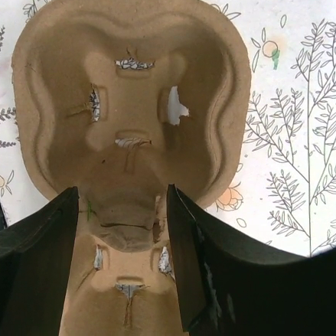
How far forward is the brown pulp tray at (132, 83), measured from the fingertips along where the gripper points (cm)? 5.9 centimeters
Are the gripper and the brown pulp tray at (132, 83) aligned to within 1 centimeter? nope
